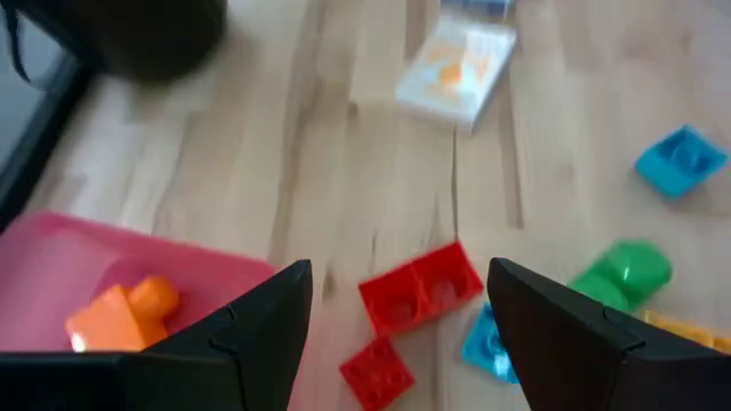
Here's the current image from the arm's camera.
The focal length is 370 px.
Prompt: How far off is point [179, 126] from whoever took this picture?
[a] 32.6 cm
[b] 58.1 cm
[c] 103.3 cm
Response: a

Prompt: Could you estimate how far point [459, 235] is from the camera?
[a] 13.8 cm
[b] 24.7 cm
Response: b

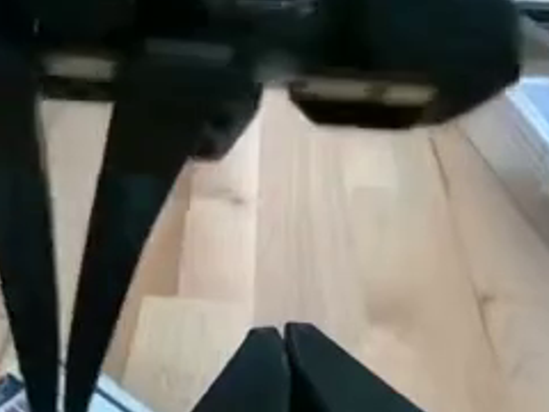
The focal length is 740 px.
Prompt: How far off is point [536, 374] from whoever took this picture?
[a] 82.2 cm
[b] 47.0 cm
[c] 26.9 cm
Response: c

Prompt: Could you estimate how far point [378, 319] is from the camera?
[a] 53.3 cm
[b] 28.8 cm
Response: b

